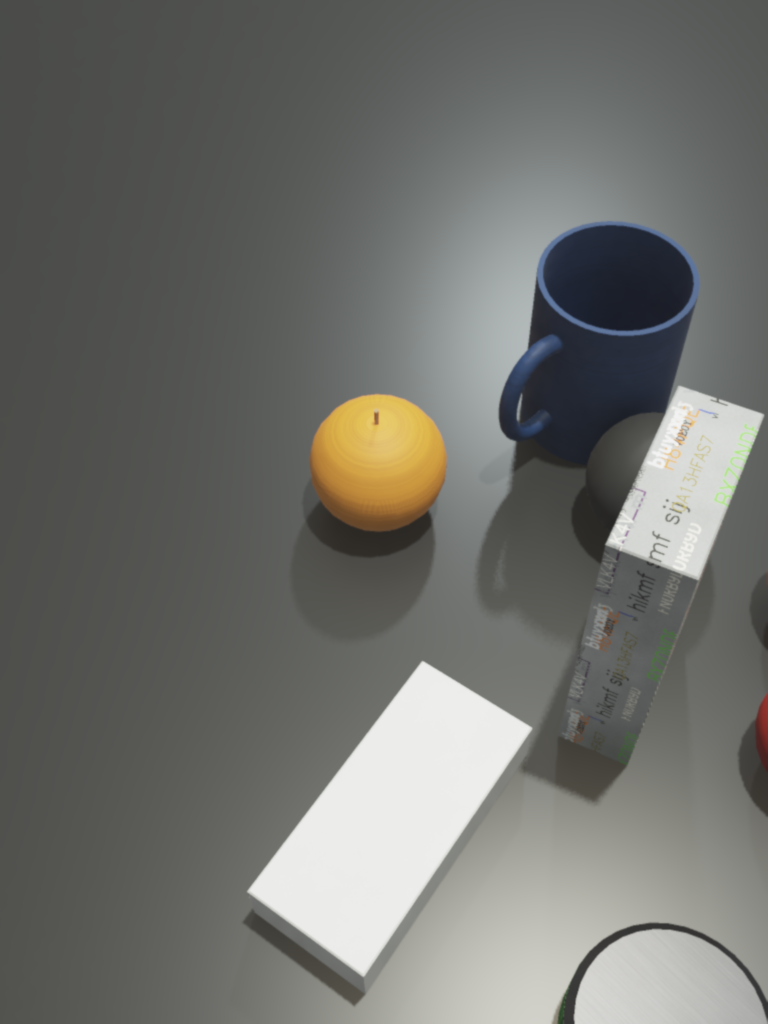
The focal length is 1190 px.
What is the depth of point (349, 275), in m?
0.770
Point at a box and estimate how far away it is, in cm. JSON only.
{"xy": [655, 568], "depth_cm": 44.2}
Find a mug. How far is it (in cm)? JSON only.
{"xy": [592, 359], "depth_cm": 61.0}
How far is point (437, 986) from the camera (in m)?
0.520
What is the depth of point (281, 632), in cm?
62.2
